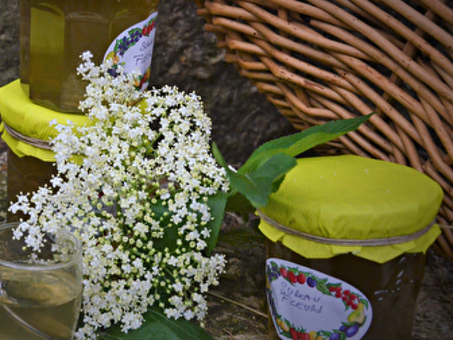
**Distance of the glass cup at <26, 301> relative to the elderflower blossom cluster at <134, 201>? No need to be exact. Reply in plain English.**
It comes to 0.07 m.

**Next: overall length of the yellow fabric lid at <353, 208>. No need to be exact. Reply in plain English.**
I'd guess 0.09 m.

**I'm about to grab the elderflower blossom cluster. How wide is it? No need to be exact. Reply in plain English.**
I'd say 0.11 m.

